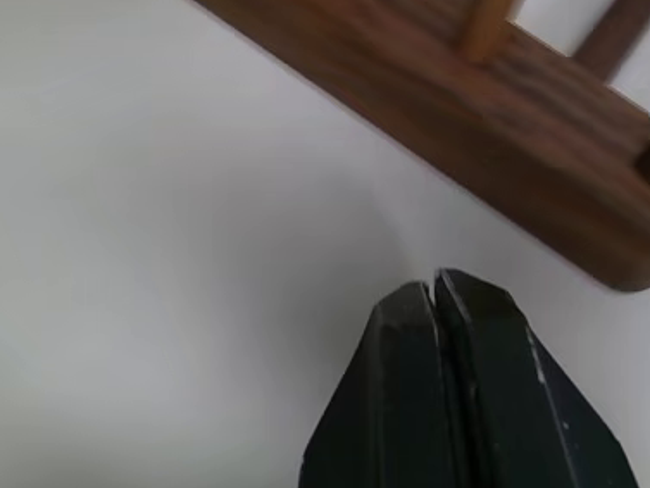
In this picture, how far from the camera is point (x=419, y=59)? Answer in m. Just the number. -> 0.115
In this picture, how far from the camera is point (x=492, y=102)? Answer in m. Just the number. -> 0.113
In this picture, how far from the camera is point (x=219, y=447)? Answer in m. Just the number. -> 0.098
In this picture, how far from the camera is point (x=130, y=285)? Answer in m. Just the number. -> 0.108
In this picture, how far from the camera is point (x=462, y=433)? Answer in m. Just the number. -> 0.066
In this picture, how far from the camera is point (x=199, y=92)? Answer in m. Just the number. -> 0.126
